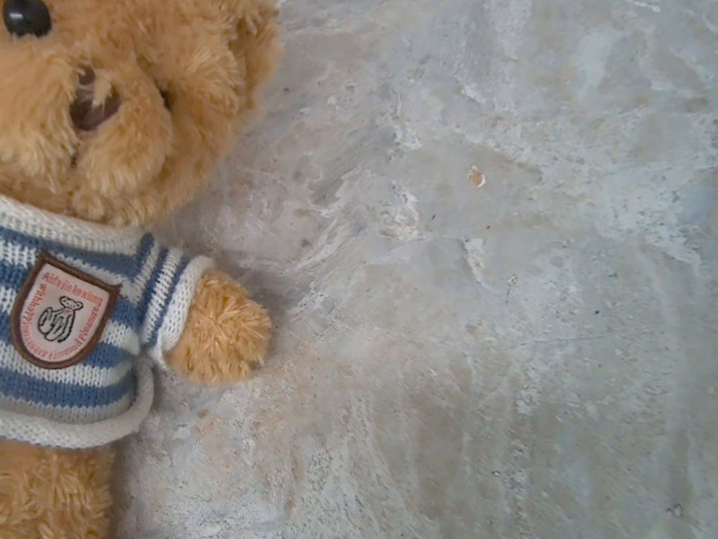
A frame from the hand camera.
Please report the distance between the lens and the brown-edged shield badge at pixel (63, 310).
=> About 15.6 centimetres
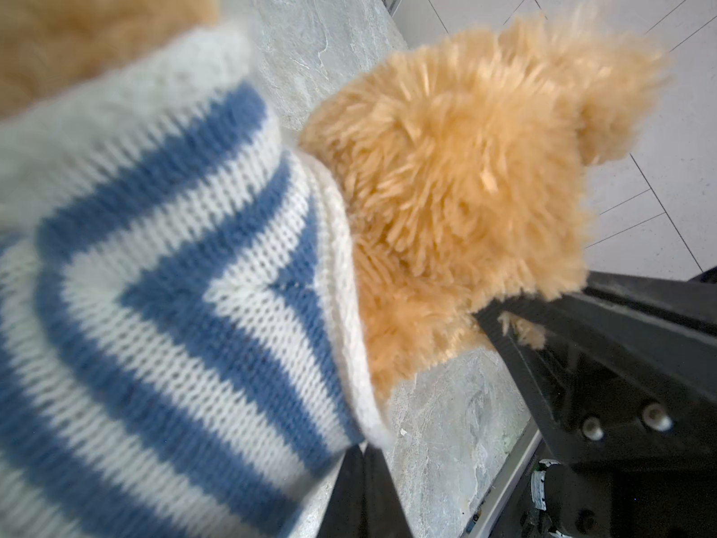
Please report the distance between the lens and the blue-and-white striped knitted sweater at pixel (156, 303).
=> About 4.7 centimetres
